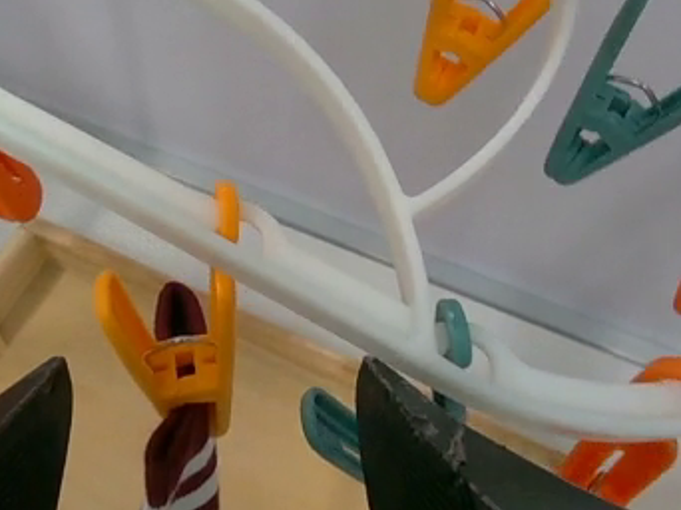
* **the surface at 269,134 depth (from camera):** 65cm.
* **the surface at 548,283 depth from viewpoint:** 67cm.
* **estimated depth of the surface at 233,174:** 72cm.
